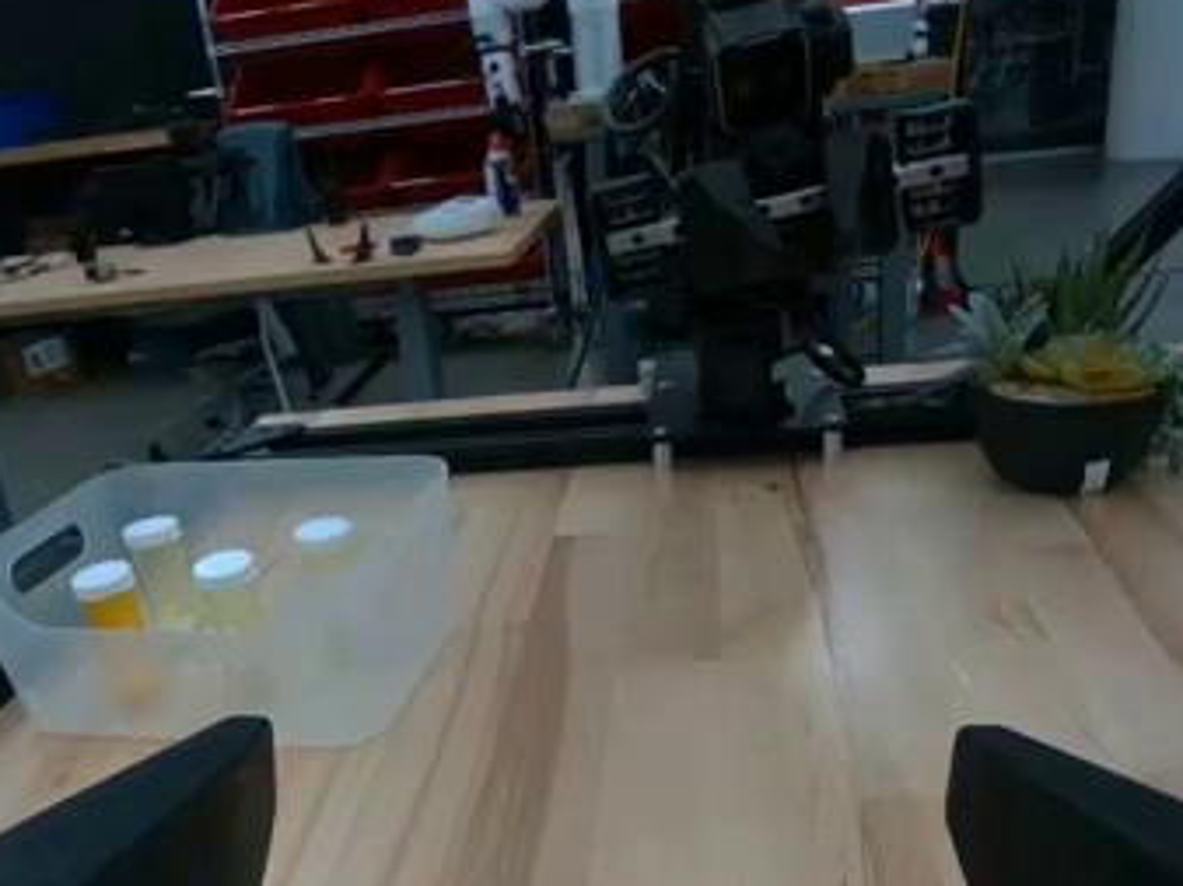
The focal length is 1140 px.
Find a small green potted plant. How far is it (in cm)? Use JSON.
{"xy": [1097, 404], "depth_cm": 58.3}
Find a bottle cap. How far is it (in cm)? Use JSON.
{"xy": [148, 530], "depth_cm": 53.0}
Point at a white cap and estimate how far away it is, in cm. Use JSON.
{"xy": [225, 572], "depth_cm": 48.3}
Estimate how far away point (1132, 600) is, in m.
0.51
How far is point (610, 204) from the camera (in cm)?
54.3
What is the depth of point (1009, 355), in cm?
61.7
